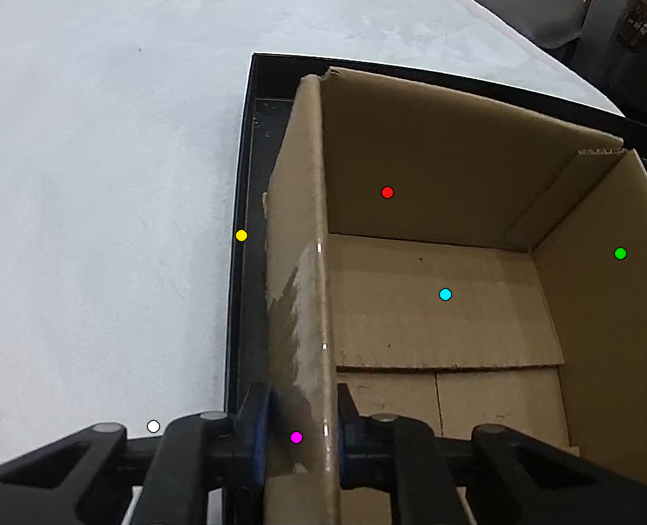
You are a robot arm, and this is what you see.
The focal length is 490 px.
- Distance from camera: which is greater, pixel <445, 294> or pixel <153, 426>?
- pixel <445, 294>
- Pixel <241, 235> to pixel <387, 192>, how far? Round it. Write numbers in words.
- seven centimetres
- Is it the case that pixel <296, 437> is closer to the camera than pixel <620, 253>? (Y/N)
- Y
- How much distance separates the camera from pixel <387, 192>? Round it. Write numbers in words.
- twenty-one centimetres
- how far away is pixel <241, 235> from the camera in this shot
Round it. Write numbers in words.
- twenty-two centimetres
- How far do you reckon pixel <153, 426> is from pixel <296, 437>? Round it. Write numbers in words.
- ten centimetres
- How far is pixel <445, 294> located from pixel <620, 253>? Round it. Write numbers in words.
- nine centimetres
